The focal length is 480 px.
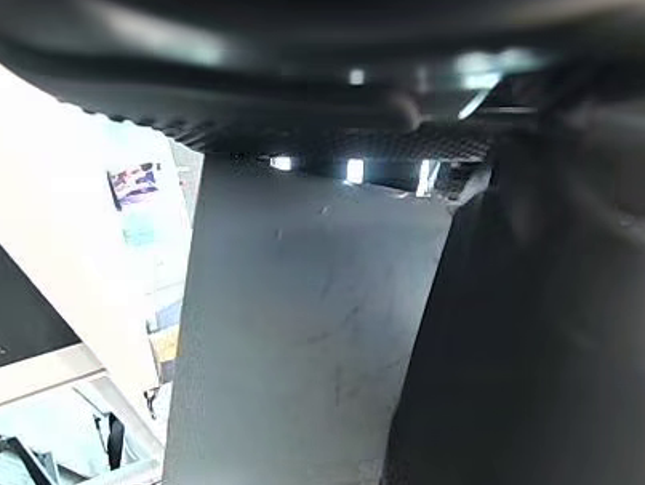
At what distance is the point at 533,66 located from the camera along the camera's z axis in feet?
0.161

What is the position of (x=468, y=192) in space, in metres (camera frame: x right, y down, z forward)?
(0.019, -0.006, 0.062)

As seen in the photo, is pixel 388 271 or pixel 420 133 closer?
pixel 420 133

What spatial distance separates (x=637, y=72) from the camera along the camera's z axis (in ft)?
0.158

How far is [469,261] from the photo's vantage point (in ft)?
0.192

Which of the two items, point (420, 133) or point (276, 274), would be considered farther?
point (276, 274)

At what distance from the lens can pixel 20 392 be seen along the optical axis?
0.619 m

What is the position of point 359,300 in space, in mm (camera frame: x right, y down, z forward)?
(7, 10, 86)

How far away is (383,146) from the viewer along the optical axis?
2.92 inches

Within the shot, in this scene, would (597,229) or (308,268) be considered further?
(308,268)

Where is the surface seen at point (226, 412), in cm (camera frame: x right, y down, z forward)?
(-1.7, 2.9, 8.2)

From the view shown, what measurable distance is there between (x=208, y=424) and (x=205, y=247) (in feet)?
0.101

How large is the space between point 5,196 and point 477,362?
0.342 m

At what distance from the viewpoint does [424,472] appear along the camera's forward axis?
6.1cm

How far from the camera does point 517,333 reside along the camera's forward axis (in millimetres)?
52

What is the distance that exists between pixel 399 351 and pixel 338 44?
5.6 centimetres

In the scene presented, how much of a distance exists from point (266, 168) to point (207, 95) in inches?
1.28

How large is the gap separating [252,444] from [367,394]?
0.072ft

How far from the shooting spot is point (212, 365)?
0.269 feet

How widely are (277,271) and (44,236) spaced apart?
33.7 centimetres

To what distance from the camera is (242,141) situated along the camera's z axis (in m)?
0.076
